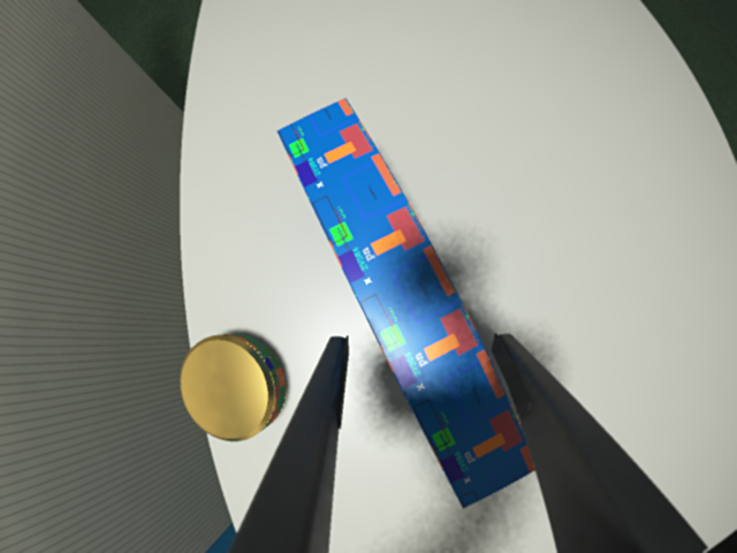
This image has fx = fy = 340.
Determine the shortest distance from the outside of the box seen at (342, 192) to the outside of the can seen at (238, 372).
~3 in.
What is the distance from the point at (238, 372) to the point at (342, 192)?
~6 in.
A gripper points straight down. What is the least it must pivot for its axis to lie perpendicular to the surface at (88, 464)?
~90 degrees.
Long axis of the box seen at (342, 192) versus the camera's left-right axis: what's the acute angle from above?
~64 degrees.
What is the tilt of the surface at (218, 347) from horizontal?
~0 degrees.
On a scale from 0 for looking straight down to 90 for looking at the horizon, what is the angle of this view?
~9 degrees.
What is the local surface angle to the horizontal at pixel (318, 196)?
~0 degrees.
